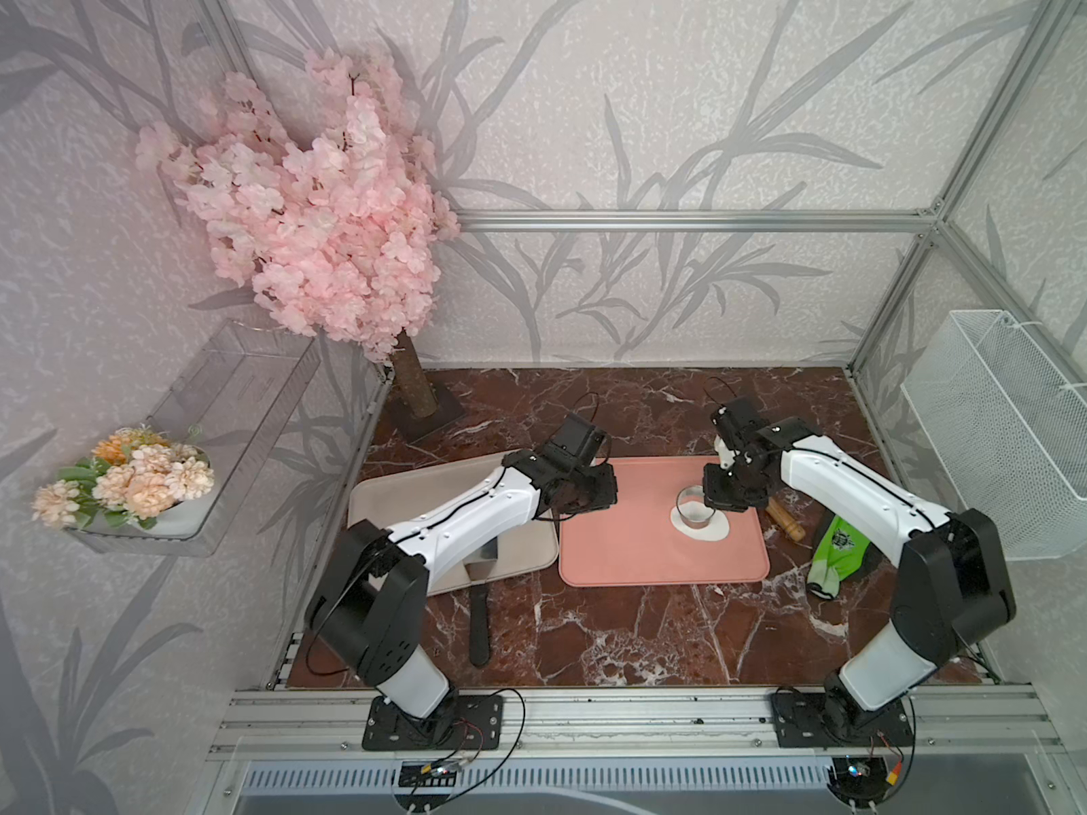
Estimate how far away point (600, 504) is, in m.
0.771
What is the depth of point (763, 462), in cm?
64.2
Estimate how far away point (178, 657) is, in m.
0.683
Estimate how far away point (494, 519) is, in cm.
55.4
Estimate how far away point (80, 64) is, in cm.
54.7
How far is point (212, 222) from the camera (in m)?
0.609
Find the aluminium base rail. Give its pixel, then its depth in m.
(256, 723), 0.766 m
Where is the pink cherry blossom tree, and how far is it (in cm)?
(340, 230), 70.0 cm
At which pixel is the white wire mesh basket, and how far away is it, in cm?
(1049, 481), 60.9 cm
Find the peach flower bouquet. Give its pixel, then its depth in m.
(137, 476), 0.503 m
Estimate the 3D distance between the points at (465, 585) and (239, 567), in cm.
35.4
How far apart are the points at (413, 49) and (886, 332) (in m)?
1.089
